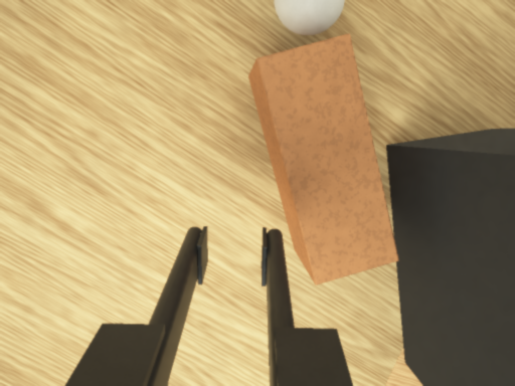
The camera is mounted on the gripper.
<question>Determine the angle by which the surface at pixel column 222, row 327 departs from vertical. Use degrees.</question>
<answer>90</answer>
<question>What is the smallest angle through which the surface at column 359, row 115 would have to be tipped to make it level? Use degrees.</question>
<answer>0</answer>
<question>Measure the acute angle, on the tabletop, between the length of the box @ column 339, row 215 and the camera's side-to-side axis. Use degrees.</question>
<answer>75</answer>
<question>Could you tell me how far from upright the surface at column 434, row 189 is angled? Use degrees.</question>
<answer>0</answer>
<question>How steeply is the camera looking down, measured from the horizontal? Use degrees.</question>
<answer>80</answer>
